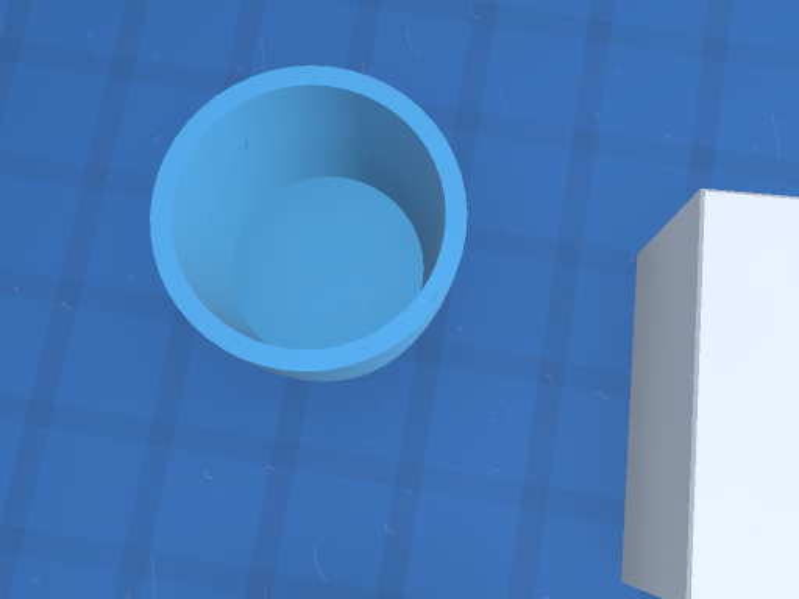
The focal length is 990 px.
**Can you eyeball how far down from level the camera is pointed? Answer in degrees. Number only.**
79

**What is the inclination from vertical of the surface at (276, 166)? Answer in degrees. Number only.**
6

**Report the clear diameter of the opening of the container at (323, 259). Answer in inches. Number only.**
2.5

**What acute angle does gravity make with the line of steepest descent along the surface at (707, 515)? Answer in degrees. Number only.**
90

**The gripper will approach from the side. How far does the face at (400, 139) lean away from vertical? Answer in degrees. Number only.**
3

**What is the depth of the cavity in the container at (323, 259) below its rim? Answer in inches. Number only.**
2.2

